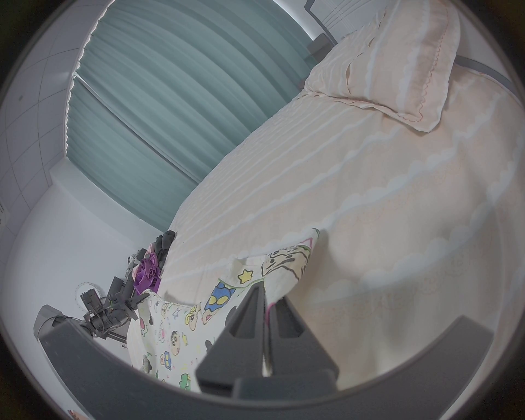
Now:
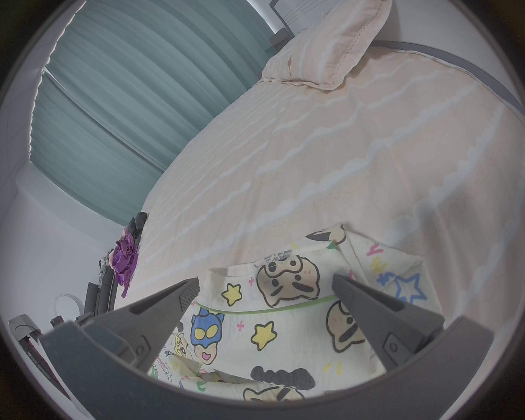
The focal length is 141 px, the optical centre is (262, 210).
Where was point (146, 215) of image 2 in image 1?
[174, 234]
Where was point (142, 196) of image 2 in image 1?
[177, 204]
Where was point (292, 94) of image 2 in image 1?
[359, 123]
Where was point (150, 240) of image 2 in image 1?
[172, 275]
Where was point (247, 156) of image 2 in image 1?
[295, 235]
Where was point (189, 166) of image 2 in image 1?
[220, 197]
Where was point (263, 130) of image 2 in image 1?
[321, 186]
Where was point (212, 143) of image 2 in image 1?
[247, 174]
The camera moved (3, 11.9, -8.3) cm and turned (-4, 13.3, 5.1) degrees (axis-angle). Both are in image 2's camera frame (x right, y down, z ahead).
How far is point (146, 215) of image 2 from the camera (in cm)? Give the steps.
Match in image 1: (174, 234)
Lens distortion: too large to triangulate
Estimated depth ~ 70.4 cm
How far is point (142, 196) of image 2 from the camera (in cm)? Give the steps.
Match in image 1: (177, 204)
Lens distortion: too large to triangulate
Estimated depth ~ 156.7 cm
